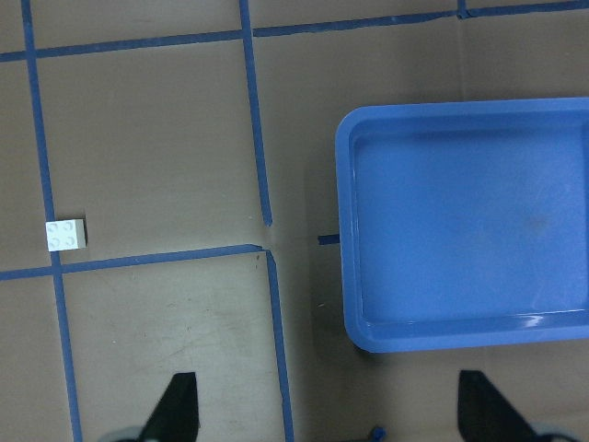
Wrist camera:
Getting the TCP in line with the block takes 27.0cm to the left and 1.0cm up.
To grasp the tray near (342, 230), the jaws have to slide right.
In the gripper's camera frame, the direction toward the tray is up.
In the pointing direction, the distance still to close between the jaws and the block is 31.8cm.
Along the gripper's pointing direction, the tray lies ahead of the fingertips by 29.9cm.
